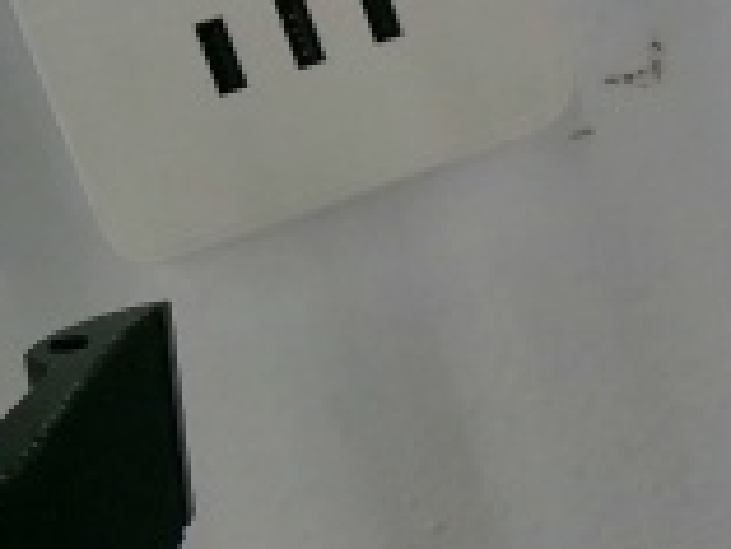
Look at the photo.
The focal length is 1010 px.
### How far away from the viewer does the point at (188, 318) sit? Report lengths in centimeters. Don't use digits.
twenty centimetres

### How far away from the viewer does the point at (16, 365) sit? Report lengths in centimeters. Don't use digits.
twenty centimetres

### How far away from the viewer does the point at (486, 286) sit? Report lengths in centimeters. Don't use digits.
twenty centimetres

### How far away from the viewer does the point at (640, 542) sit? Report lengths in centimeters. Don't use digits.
twenty centimetres

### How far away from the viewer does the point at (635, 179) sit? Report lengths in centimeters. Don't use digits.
twenty centimetres

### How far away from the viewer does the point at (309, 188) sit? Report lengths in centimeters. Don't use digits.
seventeen centimetres

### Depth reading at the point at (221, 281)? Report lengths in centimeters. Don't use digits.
twenty centimetres

